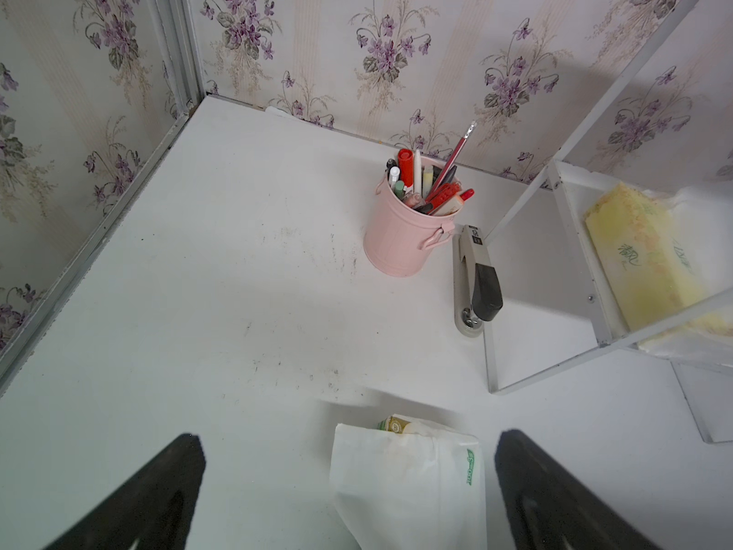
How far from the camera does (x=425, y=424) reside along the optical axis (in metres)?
0.296

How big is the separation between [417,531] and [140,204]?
45.1 cm

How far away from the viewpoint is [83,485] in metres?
0.245

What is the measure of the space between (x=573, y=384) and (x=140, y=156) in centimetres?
68.0

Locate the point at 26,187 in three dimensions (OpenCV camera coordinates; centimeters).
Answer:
(-35.9, -8.7, 30.7)

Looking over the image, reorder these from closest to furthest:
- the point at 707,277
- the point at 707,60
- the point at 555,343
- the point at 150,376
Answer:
the point at 707,277, the point at 150,376, the point at 555,343, the point at 707,60

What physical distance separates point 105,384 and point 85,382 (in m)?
0.017

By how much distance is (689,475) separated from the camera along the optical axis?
0.376 metres

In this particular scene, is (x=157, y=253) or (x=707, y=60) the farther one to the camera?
(x=707, y=60)

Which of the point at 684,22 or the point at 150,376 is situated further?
the point at 684,22

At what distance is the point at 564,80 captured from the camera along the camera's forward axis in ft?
1.638

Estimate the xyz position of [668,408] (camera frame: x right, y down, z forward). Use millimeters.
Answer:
(387, 160, 417)

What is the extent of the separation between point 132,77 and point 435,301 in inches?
20.01

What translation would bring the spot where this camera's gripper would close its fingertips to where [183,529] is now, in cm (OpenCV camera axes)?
(-4.6, 1.6, -1.2)

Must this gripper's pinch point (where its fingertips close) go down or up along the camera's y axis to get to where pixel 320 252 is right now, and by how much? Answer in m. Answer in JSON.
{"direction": "up", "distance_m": 0.078}

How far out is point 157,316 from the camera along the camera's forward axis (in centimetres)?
32.4

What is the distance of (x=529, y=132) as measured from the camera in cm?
56.5

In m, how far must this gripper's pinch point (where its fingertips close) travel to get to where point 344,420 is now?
0.240

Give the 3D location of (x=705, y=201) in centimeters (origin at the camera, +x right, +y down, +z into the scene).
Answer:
(27.8, -5.6, 26.7)

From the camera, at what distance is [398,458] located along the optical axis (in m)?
0.268

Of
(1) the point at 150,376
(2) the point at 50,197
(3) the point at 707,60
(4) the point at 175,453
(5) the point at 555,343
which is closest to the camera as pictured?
(4) the point at 175,453

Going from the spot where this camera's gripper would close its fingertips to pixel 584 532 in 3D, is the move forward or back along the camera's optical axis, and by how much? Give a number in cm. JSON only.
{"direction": "back", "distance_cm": 3.2}

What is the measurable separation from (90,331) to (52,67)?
0.863 ft

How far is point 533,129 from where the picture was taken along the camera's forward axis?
55.9 cm

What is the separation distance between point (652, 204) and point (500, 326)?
0.205 m

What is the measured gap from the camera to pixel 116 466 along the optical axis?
0.256m

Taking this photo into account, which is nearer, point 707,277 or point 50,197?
point 707,277
